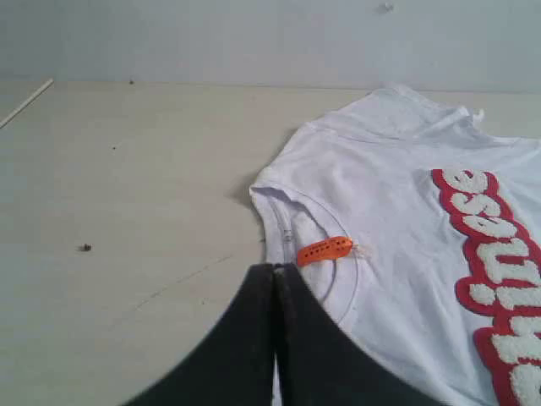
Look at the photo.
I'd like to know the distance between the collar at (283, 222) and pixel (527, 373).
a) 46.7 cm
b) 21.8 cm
b) 21.8 cm
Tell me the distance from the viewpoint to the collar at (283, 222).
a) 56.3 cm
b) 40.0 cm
b) 40.0 cm
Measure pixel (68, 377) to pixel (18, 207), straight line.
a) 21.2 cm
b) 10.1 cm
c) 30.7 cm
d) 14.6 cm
a) 21.2 cm
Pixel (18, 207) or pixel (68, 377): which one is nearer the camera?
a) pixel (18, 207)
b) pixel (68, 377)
b) pixel (68, 377)
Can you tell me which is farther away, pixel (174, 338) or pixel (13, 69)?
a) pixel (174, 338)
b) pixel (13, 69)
b) pixel (13, 69)
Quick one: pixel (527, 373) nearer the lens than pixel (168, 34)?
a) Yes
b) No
a) Yes
